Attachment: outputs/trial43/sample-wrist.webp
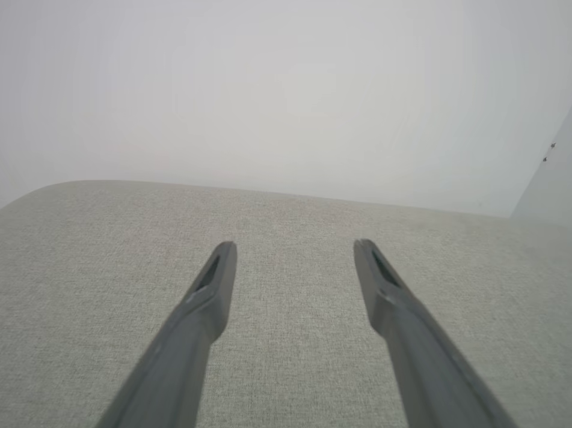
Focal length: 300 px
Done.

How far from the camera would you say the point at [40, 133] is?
~0.593m
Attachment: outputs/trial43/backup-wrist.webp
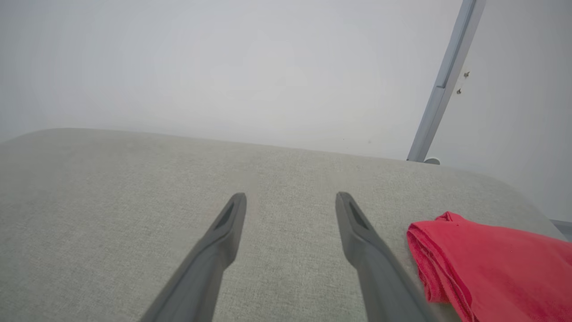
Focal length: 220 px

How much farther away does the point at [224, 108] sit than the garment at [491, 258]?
~0.423m
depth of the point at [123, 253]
~0.223m
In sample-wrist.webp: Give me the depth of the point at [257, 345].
~0.237m
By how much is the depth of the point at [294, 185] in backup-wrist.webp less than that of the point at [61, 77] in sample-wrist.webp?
0.227m
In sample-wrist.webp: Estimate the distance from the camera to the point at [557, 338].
~0.272m
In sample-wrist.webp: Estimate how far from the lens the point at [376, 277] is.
~0.084m
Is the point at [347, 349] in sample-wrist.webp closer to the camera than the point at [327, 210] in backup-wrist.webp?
yes
